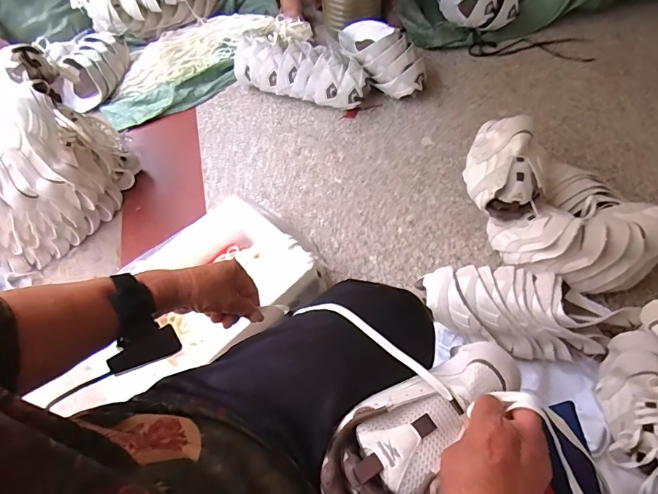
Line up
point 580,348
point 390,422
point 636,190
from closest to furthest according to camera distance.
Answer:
point 390,422
point 580,348
point 636,190

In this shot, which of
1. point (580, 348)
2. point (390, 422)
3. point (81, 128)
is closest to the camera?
point (390, 422)

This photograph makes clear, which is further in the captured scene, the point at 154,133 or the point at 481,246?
the point at 154,133

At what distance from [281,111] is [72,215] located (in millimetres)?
631

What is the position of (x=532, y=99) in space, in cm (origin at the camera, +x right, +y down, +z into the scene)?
(59.5, -43.2, 123.5)

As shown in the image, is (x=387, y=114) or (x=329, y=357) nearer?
(x=329, y=357)

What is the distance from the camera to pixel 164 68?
1.37 m

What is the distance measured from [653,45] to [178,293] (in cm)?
169.5

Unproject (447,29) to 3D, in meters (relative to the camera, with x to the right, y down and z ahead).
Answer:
(0.382, -0.702, 1.365)

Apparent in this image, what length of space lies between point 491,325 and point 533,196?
294 millimetres

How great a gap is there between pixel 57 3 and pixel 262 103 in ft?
2.93

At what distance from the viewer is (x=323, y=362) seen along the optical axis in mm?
404

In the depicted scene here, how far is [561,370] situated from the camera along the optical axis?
83.1 cm

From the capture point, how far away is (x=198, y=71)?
1400mm

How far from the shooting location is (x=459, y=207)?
1.06 m

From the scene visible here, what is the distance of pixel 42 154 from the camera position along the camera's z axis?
88.9 centimetres

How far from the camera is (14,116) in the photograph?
2.739ft

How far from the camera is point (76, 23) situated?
1570mm

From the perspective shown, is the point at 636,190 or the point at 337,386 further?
the point at 636,190

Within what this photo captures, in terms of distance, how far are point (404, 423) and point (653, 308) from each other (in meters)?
0.54

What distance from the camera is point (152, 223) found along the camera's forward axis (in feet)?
3.72

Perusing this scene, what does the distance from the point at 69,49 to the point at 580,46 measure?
1.63m

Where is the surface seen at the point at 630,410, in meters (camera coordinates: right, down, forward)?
(0.506, 0.274, 0.710)
